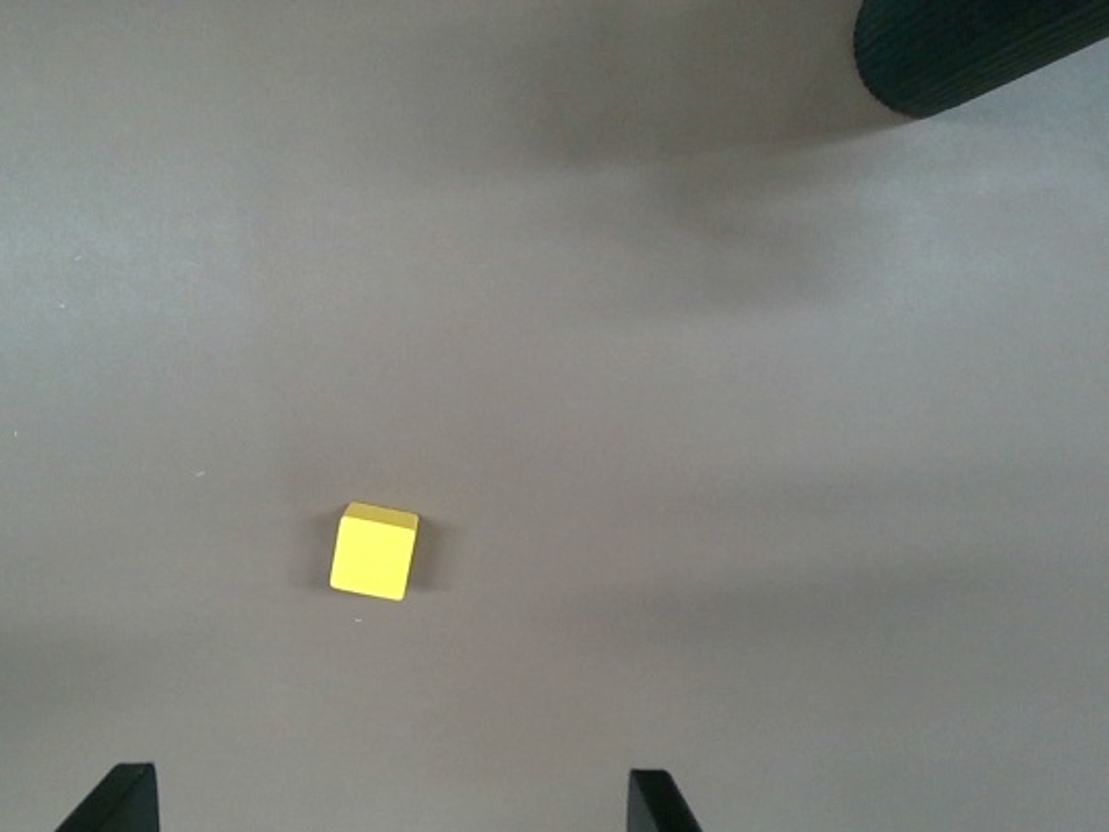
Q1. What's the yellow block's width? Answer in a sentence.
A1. In reality, the yellow block is 4.7 centimeters wide.

